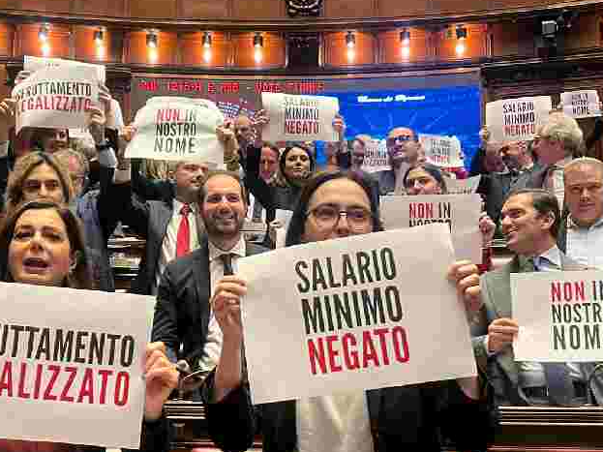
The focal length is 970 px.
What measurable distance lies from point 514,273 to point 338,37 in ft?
31.1

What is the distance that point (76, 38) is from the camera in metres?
11.8

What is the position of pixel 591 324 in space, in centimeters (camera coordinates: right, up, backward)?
(78, -27, -268)

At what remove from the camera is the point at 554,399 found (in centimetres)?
301

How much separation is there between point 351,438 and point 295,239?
0.49 m

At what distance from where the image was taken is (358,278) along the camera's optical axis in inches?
74.5

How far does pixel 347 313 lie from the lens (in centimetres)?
187

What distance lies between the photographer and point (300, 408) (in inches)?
79.0

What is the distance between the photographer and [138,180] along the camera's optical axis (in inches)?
181

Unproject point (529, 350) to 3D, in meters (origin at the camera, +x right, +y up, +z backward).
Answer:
(0.62, -0.34, -2.67)

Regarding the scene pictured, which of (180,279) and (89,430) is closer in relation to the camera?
(89,430)

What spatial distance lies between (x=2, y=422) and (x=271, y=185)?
3.96 metres

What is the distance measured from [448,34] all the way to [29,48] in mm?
5123

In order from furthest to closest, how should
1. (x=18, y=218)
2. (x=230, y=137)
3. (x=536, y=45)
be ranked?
(x=536, y=45), (x=230, y=137), (x=18, y=218)

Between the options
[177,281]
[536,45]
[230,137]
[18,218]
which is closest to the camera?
[18,218]

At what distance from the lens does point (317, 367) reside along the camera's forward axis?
1.84 m

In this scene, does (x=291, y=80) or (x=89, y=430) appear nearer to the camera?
(x=89, y=430)

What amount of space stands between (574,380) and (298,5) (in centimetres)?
959

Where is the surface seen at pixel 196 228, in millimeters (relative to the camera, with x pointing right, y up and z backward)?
(-420, -12, -3863)

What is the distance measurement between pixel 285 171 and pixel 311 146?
62 cm

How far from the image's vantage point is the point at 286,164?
17.9 feet

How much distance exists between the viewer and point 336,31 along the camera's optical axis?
473 inches
